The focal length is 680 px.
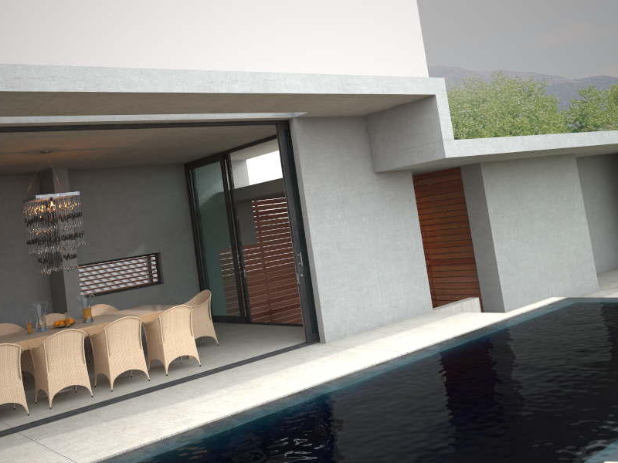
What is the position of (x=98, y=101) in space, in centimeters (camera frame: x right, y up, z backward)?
(-216, 133, -694)

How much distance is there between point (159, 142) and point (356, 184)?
3.11m

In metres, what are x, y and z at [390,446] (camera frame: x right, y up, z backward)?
(0.62, -1.61, -5.36)

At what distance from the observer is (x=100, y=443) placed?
6636 mm

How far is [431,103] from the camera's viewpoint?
31.6 ft

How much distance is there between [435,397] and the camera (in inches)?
254

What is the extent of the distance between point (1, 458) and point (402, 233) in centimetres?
650

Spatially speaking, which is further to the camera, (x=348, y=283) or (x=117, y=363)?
(x=348, y=283)

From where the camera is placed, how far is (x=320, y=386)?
750cm

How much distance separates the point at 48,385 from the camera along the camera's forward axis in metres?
8.29

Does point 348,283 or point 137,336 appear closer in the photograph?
point 137,336

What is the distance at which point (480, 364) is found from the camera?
7398mm

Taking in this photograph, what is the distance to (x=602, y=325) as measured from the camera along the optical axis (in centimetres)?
839

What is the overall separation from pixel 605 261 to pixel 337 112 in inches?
426

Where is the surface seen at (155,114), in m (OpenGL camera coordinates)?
(-1.92, 1.47, -8.50)

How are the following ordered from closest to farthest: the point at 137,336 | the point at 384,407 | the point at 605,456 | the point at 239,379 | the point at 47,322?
the point at 605,456
the point at 384,407
the point at 239,379
the point at 137,336
the point at 47,322

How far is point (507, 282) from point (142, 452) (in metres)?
8.23

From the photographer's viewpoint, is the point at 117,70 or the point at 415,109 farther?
the point at 415,109

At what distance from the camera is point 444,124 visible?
9611 millimetres

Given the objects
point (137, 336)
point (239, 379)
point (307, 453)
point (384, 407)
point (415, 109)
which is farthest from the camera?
point (415, 109)

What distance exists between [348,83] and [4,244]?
6953 millimetres

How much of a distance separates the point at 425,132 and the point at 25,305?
7458 mm

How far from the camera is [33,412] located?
8.23m
